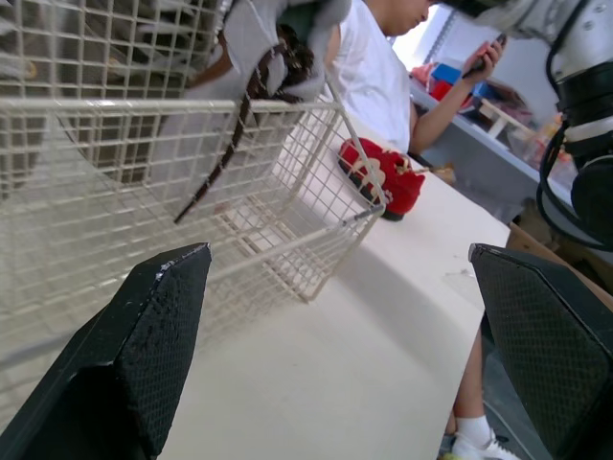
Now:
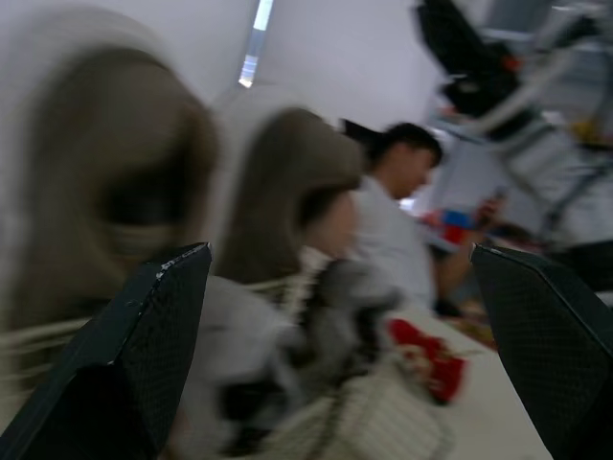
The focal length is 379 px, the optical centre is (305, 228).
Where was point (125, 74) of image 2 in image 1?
out of view
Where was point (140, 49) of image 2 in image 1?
out of view
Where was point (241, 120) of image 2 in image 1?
out of view
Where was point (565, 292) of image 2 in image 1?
on the gripper
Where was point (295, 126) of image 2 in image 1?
out of view
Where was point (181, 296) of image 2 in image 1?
on the gripper
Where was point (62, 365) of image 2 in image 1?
on the gripper
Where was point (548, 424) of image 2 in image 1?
on the gripper
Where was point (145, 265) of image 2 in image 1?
on the gripper
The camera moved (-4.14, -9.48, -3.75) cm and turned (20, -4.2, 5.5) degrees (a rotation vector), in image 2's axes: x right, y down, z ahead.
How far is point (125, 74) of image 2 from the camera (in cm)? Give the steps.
Same point in image 1: out of view, so can't triangulate
Depth by eye ≈ 15.4 cm
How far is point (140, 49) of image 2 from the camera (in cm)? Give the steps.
Same point in image 1: out of view, so can't triangulate
Depth by eye ≈ 16.9 cm
